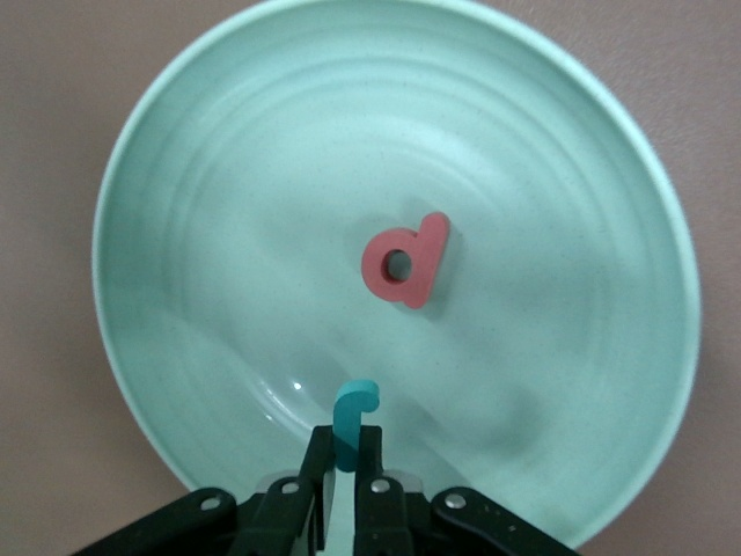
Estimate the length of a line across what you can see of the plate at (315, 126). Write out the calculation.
Actual span ≈ 18.5 cm
Opposite edges: (96, 214), (698, 299)
Apparent span = √((698 - 96)² + (299 - 214)²) = 608 px
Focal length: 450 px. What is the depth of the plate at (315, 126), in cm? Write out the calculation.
Depth = focal length × actual span / apparent span = 450 × 18.5 / 608 = 13.7 cm
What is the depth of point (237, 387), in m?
0.18
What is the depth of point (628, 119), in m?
0.11
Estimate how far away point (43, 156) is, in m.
0.19
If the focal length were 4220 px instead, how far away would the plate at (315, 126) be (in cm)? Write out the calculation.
Depth = focal length × actual span / apparent span = 4220 × 18.5 / 608 = 128.4 cm
